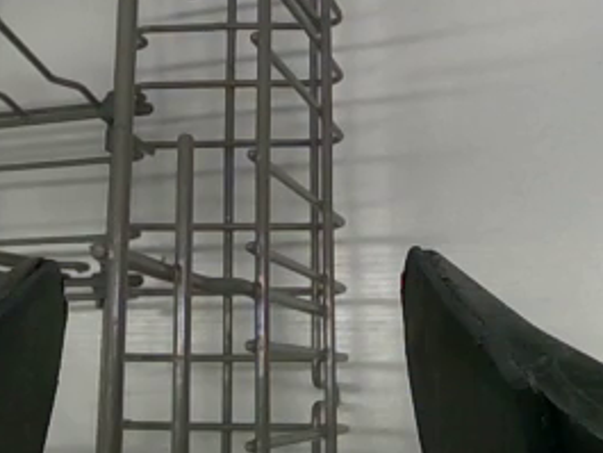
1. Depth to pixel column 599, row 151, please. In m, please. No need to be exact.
0.41 m
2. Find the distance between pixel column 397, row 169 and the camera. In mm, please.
430 mm
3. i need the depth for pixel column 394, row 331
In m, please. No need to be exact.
0.42 m
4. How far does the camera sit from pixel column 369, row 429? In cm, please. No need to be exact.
42 cm
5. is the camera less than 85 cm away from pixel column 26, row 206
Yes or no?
Yes
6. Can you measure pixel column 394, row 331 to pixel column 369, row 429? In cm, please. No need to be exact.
5 cm
